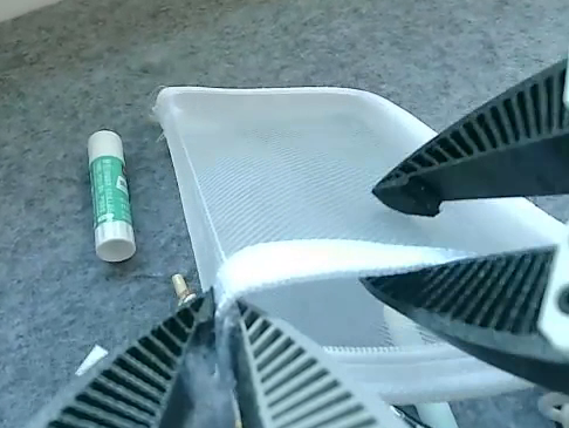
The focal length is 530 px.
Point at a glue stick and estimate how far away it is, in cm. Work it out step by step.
Position in the image: (112, 235)
Opposite edges: (92, 197), (127, 194)
Span in pixels = sqrt((127 - 92)**2 + (197 - 194)**2) = 35 px
Physical span ~ 1.8 cm
Depth = focal length * physical span / span in pixels = 530 * 1.8 / 35 = 27.3 cm
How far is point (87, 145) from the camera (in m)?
0.327
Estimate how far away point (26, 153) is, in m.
0.330
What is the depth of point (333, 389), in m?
0.093
